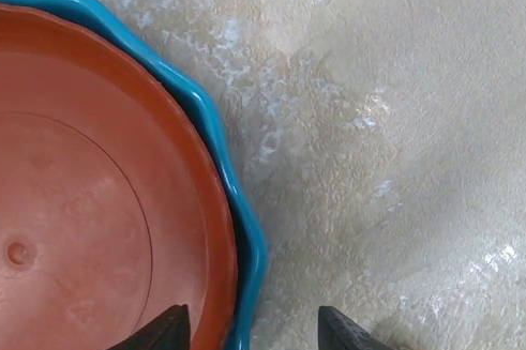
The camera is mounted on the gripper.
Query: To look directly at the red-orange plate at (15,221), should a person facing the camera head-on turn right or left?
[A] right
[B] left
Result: [A] right
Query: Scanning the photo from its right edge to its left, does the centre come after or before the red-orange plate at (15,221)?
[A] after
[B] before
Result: [B] before
